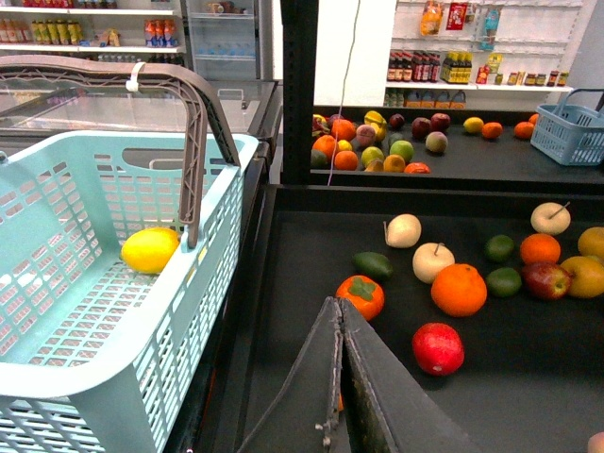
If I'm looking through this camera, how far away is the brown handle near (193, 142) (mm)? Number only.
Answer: 264
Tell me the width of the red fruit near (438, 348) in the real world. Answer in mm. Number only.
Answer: 74
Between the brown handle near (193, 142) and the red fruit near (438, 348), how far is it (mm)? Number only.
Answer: 475
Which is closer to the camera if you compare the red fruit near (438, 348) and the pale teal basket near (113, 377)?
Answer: pale teal basket
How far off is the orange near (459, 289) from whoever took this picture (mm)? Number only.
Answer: 672
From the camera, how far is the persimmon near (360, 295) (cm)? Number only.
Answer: 65.6
